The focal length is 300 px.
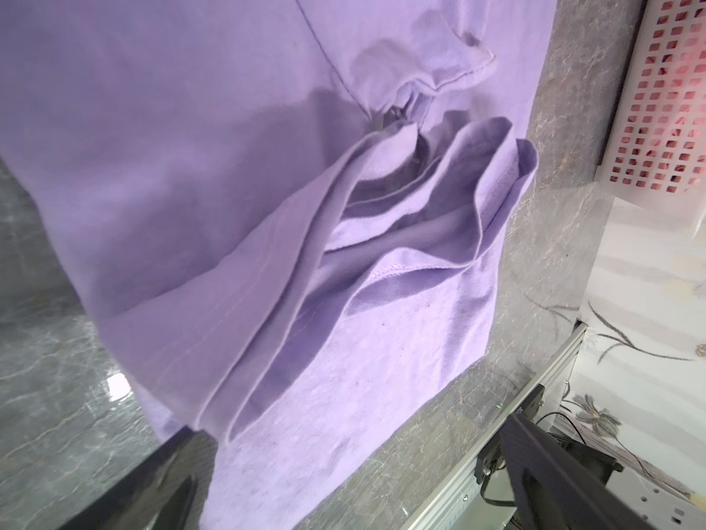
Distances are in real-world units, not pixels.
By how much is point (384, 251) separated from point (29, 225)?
12.0cm

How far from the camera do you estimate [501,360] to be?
1.285 feet

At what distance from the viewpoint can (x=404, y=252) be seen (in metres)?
0.143

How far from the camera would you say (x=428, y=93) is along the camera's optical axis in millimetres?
138

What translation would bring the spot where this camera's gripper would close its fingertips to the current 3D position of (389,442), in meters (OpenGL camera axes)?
(0.033, -0.102, -0.174)

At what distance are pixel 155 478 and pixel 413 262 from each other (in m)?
0.121

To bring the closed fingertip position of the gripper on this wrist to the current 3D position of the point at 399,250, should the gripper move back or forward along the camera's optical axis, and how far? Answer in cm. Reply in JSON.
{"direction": "forward", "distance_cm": 4.6}

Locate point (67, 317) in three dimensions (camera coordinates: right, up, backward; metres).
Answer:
(-0.094, -0.016, -0.098)

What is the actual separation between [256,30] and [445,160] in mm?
98

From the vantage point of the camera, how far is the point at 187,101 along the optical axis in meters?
0.093

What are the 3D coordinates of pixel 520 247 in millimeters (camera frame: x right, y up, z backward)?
(175, 17, -309)

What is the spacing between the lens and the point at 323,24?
4.19 inches

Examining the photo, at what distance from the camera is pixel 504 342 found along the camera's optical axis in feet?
1.232

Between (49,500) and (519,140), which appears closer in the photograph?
(49,500)

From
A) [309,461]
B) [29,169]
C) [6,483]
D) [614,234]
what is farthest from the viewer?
[614,234]

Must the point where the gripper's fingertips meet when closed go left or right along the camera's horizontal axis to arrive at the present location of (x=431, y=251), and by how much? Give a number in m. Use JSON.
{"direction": "right", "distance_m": 0.040}

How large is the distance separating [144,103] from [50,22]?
0.91 inches

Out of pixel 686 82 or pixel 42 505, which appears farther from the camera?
pixel 686 82

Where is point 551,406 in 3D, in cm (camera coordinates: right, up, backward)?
(46.2, -30.7, -68.6)

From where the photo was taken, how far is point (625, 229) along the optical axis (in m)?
0.533

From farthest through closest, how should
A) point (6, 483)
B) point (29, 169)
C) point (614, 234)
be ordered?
1. point (614, 234)
2. point (6, 483)
3. point (29, 169)

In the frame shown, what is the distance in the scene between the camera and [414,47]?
131 mm

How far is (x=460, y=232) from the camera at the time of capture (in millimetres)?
158

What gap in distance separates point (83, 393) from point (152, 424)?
0.027 m

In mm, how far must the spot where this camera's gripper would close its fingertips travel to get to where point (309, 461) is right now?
94

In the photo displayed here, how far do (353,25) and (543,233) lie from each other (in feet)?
1.042

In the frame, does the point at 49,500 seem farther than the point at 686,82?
No
